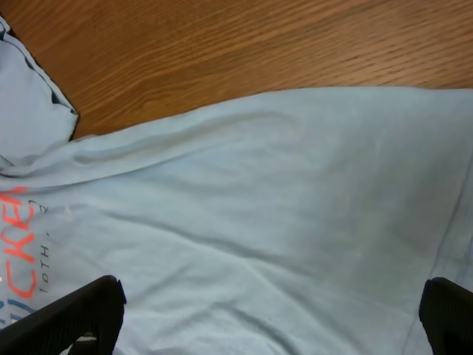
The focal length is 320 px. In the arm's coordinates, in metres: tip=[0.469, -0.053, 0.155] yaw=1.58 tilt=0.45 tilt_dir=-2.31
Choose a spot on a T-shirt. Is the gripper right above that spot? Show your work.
T-shirt: pixel (273, 208)
Spot straight below the gripper: (343, 196)
Offset right in the image: about -0.058 m
Offset up in the image: about -0.014 m
Image right, in the arm's axes = (cos(yaw), sin(yaw)) = (cos(1.58), sin(1.58)) = (-0.009, 1.000)
Image up, in the arm's axes = (-sin(yaw), cos(yaw)) = (-1.000, -0.009)
Move = offset right * image right + offset up * image up = -0.058 * (-0.009, 1.000) + (-0.014) * (-1.000, -0.009) = (0.015, -0.058) m
Target = tip + move = (0.469, -0.053) + (0.015, -0.058) = (0.484, -0.111) m
Distance to move = sqrt(0.015^2 + (-0.058)^2) = 0.060 m
Lined up (within 0.02 m)? 0.060 >= 0.02, so no
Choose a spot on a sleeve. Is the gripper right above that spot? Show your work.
Sleeve: pixel (17, 112)
Spot straight below the gripper: (343, 196)
Offset right in the image: about -0.377 m
Offset up in the image: about 0.072 m
Image right, in the arm's axes = (cos(yaw), sin(yaw)) = (cos(1.58), sin(1.58)) = (-0.009, 1.000)
Image up, in the arm's axes = (-sin(yaw), cos(yaw)) = (-1.000, -0.009)
Move = offset right * image right + offset up * image up = -0.377 * (-0.009, 1.000) + 0.072 * (-1.000, -0.009) = (-0.069, -0.378) m
Target = tip + move = (0.469, -0.053) + (-0.069, -0.378) = (0.400, -0.431) m
Distance to move = sqrt((-0.069)^2 + (-0.378)^2) = 0.384 m
Lined up (within 0.02 m)? 0.384 >= 0.02, so no
